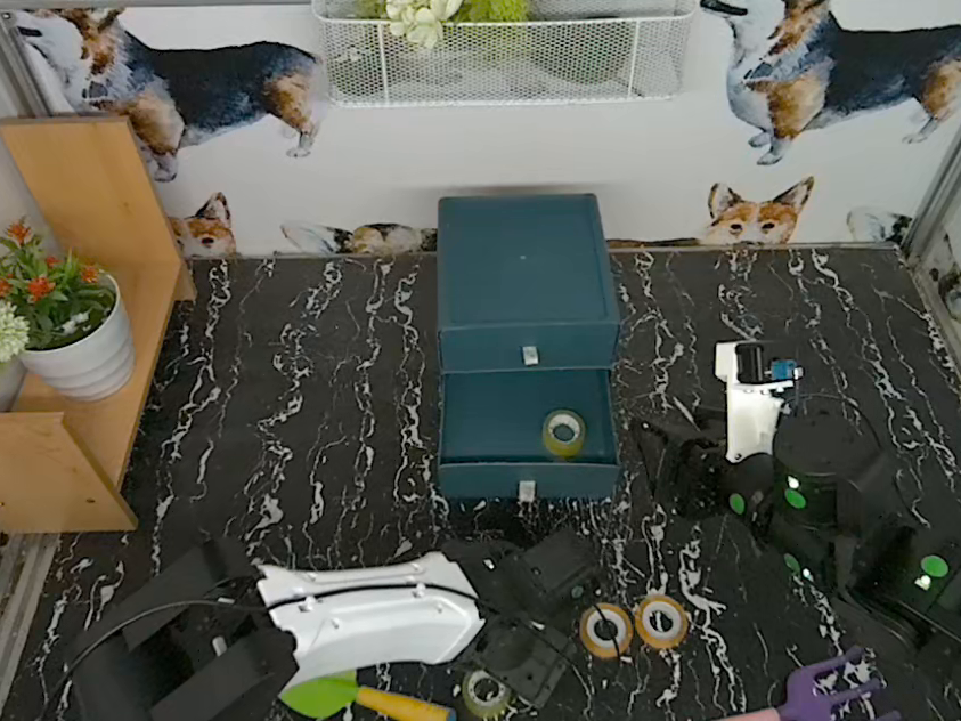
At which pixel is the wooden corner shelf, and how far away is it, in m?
(45, 462), 0.834 m
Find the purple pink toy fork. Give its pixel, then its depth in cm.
(813, 707), 83.9 cm
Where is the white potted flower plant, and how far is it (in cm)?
(21, 306), 88.6 cm
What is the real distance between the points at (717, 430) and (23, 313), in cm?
70.3
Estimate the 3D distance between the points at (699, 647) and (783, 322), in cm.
47.7
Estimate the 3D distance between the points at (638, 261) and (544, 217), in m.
0.314
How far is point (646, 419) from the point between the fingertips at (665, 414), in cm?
4.5
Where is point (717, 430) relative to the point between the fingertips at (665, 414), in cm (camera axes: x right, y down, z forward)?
2.0, 0.3, -9.4
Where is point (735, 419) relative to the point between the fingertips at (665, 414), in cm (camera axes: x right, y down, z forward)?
3.3, -0.7, -10.0
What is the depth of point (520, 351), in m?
0.888
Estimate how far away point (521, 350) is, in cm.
89.0
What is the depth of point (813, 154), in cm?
115.7
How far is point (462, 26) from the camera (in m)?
0.854
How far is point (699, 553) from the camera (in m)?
0.942
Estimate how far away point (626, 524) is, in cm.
96.8
